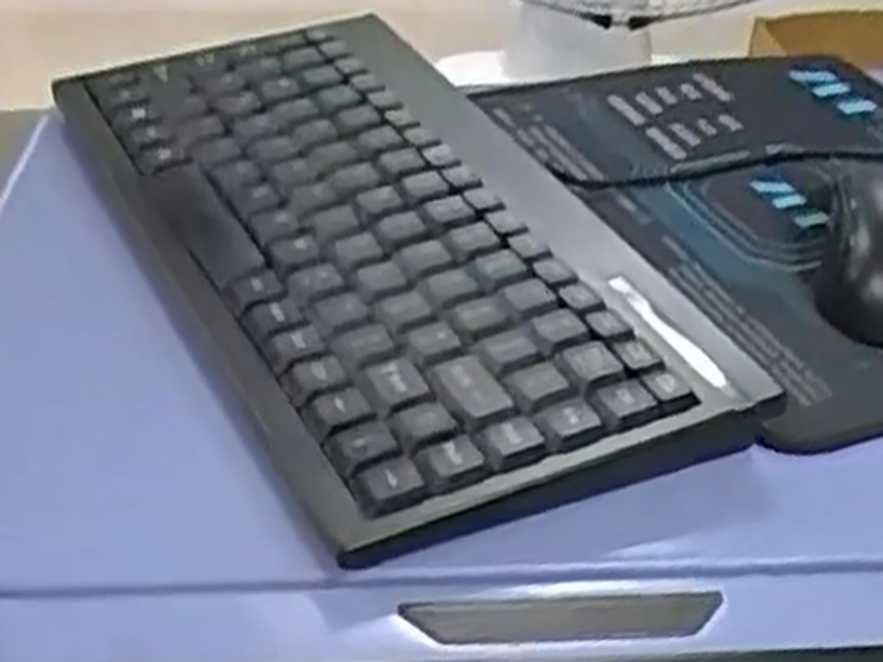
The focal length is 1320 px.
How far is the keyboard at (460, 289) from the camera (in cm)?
46.7
